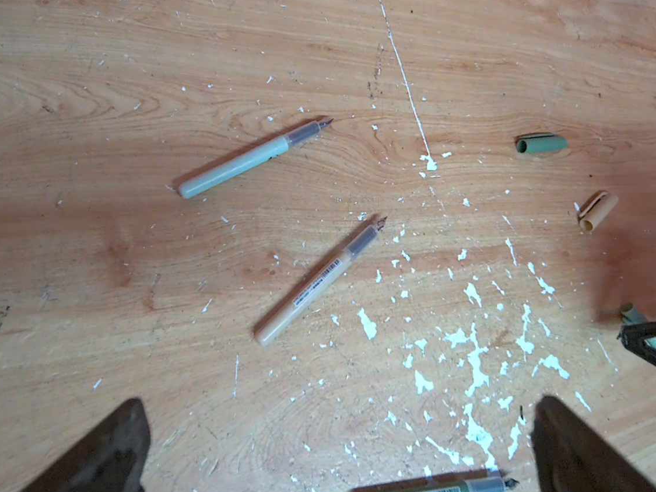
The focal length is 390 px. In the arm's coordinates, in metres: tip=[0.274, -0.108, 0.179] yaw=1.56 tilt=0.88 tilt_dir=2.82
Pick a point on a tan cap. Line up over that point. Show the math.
Tan cap: pixel (597, 212)
Going straight down, the gripper lands at: (238, 379)
Offset right in the picture ~ 0.336 m
Offset up in the picture ~ 0.133 m
Picture right, in the arm's axes = (cos(yaw), sin(yaw)) = (cos(1.56), sin(1.56)) = (0.011, 1.000)
Picture up, in the arm's axes = (-sin(yaw), cos(yaw)) = (-1.000, 0.011)
Move = offset right * picture right + offset up * picture up = 0.336 * (0.011, 1.000) + 0.133 * (-1.000, 0.011) = (-0.129, 0.337) m
New position = tip + move = (0.274, -0.108) + (-0.129, 0.337) = (0.145, 0.229) m
Distance to move = sqrt((-0.129)**2 + 0.337**2) = 0.361 m
Already lined up (within 0.02 m)? 0.361 >= 0.02, so no
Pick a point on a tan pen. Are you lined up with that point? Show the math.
Tan pen: pixel (318, 281)
Going straight down, the gripper lands at: (238, 379)
Offset right in the picture ~ 0.047 m
Offset up in the picture ~ 0.057 m
Picture right, in the arm's axes = (cos(yaw), sin(yaw)) = (cos(1.56), sin(1.56)) = (0.011, 1.000)
Picture up, in the arm's axes = (-sin(yaw), cos(yaw)) = (-1.000, 0.011)
Move = offset right * picture right + offset up * picture up = 0.047 * (0.011, 1.000) + 0.057 * (-1.000, 0.011) = (-0.056, 0.048) m
New position = tip + move = (0.274, -0.108) + (-0.056, 0.048) = (0.218, -0.060) m
Distance to move = sqrt((-0.056)**2 + 0.048**2) = 0.074 m
Lined up (within 0.02 m)? 0.074 >= 0.02, so no
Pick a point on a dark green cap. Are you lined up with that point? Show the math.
Dark green cap: pixel (539, 146)
Going straight down, the gripper lands at: (238, 379)
Offset right in the picture ~ 0.274 m
Offset up in the picture ~ 0.190 m
Picture right, in the arm's axes = (cos(yaw), sin(yaw)) = (cos(1.56), sin(1.56)) = (0.011, 1.000)
Picture up, in the arm's axes = (-sin(yaw), cos(yaw)) = (-1.000, 0.011)
Move = offset right * picture right + offset up * picture up = 0.274 * (0.011, 1.000) + 0.190 * (-1.000, 0.011) = (-0.187, 0.276) m
New position = tip + move = (0.274, -0.108) + (-0.187, 0.276) = (0.087, 0.168) m
Distance to move = sqrt((-0.187)**2 + 0.276**2) = 0.333 m
Lined up (within 0.02 m)? 0.333 >= 0.02, so no
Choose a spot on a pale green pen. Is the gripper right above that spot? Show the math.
Pale green pen: pixel (254, 157)
Going straight down, the gripper lands at: (238, 379)
Offset right in the picture ~ -0.001 m
Offset up in the picture ~ 0.134 m
Picture right, in the arm's axes = (cos(yaw), sin(yaw)) = (cos(1.56), sin(1.56)) = (0.011, 1.000)
Picture up, in the arm's axes = (-sin(yaw), cos(yaw)) = (-1.000, 0.011)
Move = offset right * picture right + offset up * picture up = -0.001 * (0.011, 1.000) + 0.134 * (-1.000, 0.011) = (-0.134, 0.000) m
New position = tip + move = (0.274, -0.108) + (-0.134, 0.000) = (0.140, -0.108) m
Distance to move = sqrt((-0.134)**2 + 0.000**2) = 0.134 m
Lined up (within 0.02 m)? 0.134 >= 0.02, so no
